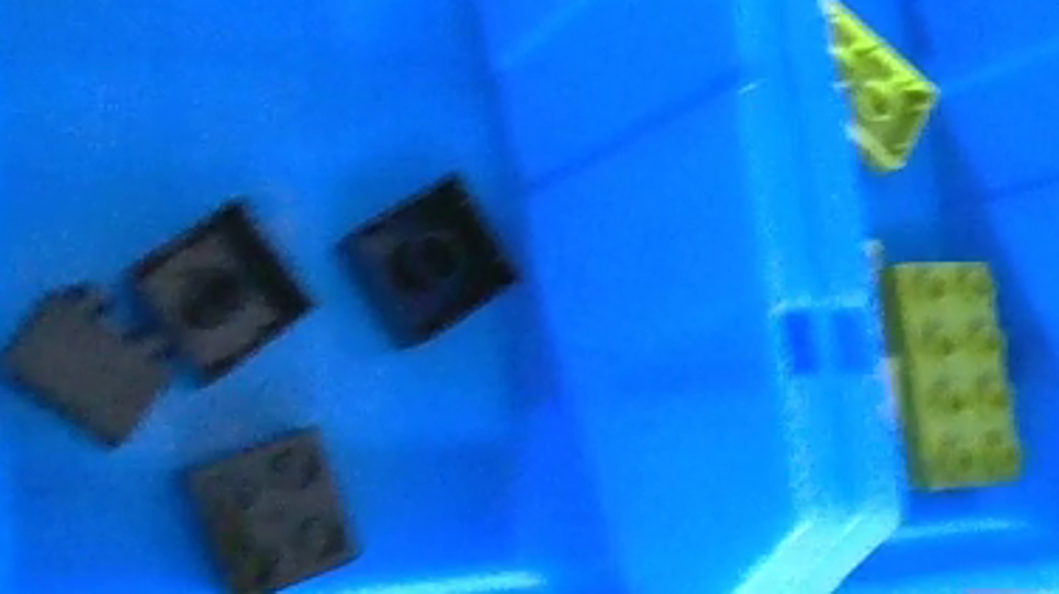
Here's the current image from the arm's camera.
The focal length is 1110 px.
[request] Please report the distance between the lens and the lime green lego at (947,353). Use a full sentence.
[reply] The range from the camera to the lime green lego at (947,353) is 30.8 cm.
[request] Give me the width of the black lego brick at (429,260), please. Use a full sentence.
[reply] The real width of the black lego brick at (429,260) is roughly 3.4 cm.
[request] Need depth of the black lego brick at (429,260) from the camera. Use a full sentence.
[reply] From where the picture was taken, the black lego brick at (429,260) is about 27.6 cm away.
